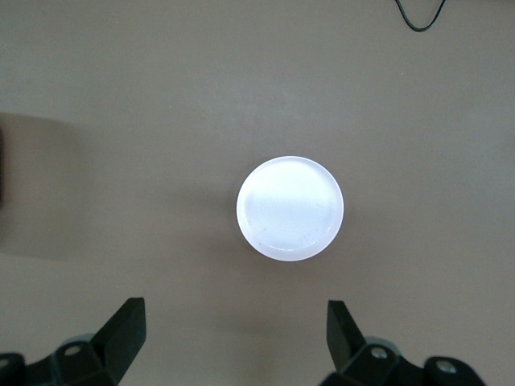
[request] Going 40 inches along the direction the fingers point: short of the pale pink plate at (x=290, y=207) still? Reply YES or NO.
[reply] NO
[request] How far is the pale pink plate at (x=290, y=207) displaced sideways from the gripper fingers (inches)?
[reply] 2.7 inches to the right
